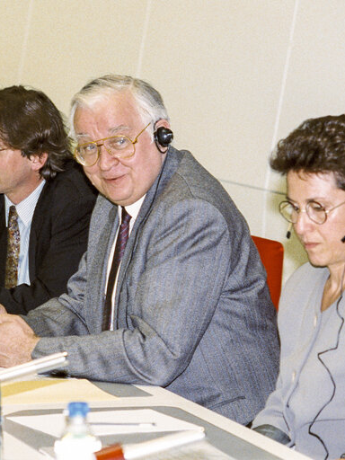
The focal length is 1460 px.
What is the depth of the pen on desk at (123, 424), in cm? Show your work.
Edge pixels: (97, 424), (156, 424)
True size ≈ 10.2 cm
Apparent size = 156 − 97 = 59 px
Depth = focal length × true size ÷ apparent size = 1460 × 10.2 ÷ 59 = 252.4 cm
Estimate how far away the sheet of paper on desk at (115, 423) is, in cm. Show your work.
Edge pixels: (6, 417), (202, 429)
True size ≈ 34.1 cm
Apparent size = √((202 − 6)² + (429 − 417)²) = 196 px
Depth = focal length × true size ÷ apparent size = 1460 × 34.1 ÷ 196 = 254.0 cm
